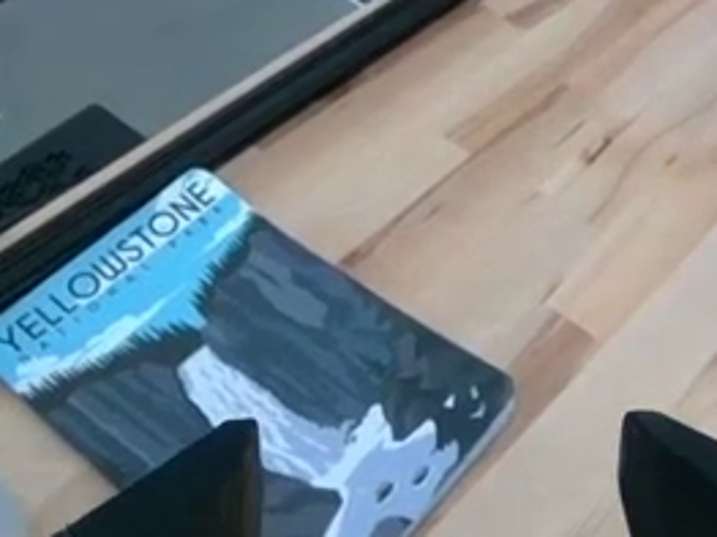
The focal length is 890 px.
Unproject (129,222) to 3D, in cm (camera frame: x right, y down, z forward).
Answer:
(-12.1, -2.4, 46.6)

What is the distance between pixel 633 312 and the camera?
0.457m

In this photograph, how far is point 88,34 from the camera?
6.468 feet

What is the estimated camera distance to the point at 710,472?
0.085 m

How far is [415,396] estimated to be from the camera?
0.410 meters

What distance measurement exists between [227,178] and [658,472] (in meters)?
0.427

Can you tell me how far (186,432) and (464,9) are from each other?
14.00 inches

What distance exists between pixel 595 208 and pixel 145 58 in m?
1.602

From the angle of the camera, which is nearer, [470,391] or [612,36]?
[470,391]

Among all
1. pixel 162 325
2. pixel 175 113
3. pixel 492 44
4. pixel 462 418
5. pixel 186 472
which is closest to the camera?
pixel 186 472

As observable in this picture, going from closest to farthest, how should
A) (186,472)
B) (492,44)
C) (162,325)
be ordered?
(186,472) → (162,325) → (492,44)

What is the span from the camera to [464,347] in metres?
0.438

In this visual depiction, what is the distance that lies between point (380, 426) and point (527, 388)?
0.077m

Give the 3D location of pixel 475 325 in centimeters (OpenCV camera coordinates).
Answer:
(5.9, 2.9, 44.7)

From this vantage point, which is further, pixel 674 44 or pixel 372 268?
pixel 674 44

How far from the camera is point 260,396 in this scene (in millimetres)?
410

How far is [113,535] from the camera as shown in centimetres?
7.2

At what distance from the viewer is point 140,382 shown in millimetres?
412

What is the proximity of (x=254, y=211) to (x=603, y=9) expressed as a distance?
30.1 cm

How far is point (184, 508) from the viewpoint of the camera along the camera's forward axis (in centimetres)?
7.8

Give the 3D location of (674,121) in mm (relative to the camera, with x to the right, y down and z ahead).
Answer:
(195, -90, 547)

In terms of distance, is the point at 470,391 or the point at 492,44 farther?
the point at 492,44

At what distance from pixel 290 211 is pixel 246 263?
46mm
